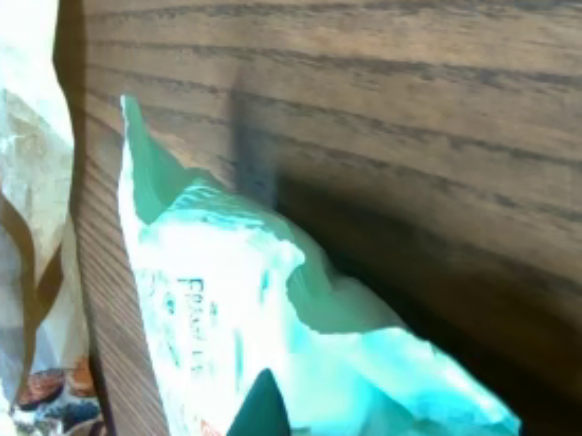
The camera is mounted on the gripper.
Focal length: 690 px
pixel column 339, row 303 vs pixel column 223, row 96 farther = Pixel column 223, row 96.
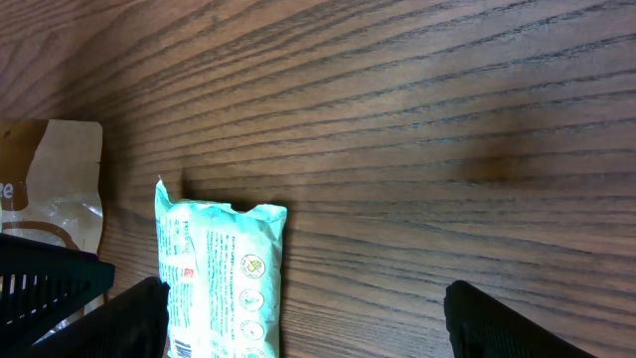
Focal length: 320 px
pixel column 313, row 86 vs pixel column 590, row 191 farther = Pixel column 313, row 86.
